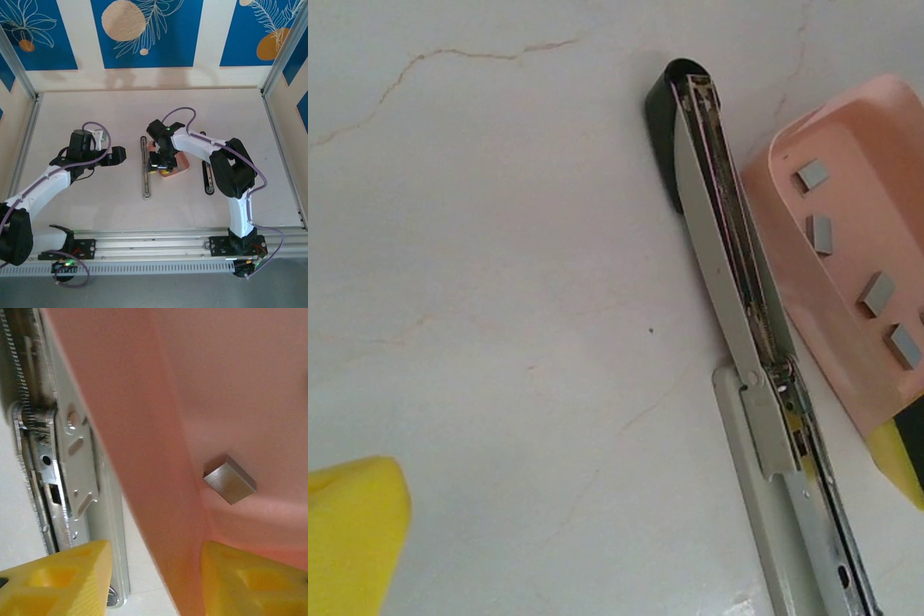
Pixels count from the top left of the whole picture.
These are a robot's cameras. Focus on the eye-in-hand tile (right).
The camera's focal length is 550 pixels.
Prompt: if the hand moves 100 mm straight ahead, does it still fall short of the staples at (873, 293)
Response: yes

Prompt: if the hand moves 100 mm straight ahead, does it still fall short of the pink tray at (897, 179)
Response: yes

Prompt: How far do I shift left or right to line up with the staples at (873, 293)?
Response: right: 107 mm

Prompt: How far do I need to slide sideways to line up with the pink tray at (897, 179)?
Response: right: 129 mm

